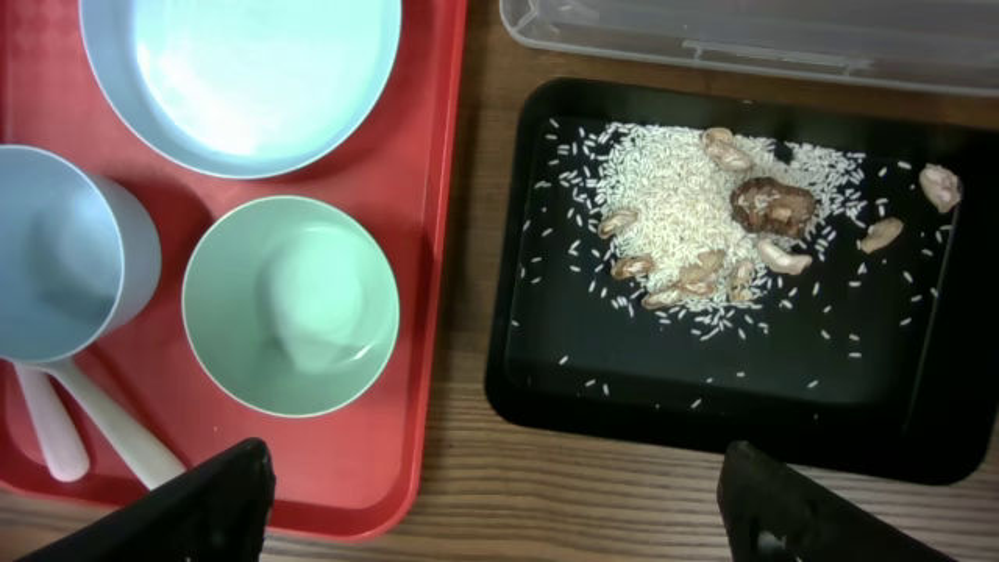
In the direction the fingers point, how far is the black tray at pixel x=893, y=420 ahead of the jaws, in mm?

169 millimeters

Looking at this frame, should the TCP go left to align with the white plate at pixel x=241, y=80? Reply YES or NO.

YES

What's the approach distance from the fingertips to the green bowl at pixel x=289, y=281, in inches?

8.3 inches

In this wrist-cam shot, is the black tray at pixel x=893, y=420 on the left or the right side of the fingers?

right

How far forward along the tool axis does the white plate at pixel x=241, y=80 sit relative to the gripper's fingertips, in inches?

9.9 inches

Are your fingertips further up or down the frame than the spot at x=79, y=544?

up

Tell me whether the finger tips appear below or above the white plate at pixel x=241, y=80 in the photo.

below

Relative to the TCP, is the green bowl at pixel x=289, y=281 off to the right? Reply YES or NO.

NO

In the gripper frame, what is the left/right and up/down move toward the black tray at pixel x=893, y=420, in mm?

right by 238 millimeters and down by 131 millimeters

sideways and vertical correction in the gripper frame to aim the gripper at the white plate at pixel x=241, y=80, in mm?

left by 154 millimeters and up by 55 millimeters

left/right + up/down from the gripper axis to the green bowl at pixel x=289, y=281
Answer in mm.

left by 128 millimeters and down by 60 millimeters

